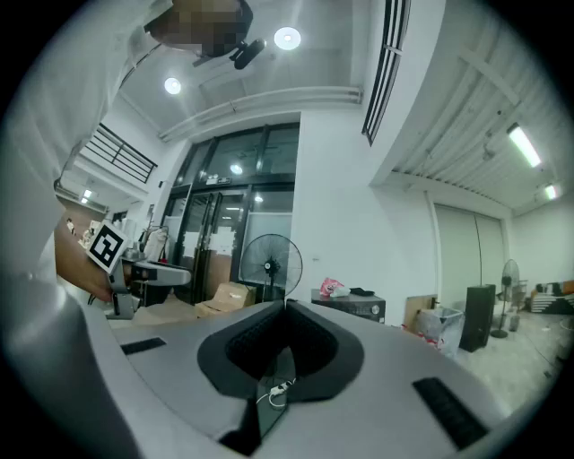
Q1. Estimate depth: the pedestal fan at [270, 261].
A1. 1.63 m

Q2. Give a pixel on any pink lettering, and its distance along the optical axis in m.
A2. pink lettering not visible

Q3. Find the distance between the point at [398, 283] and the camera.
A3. 1.56 m

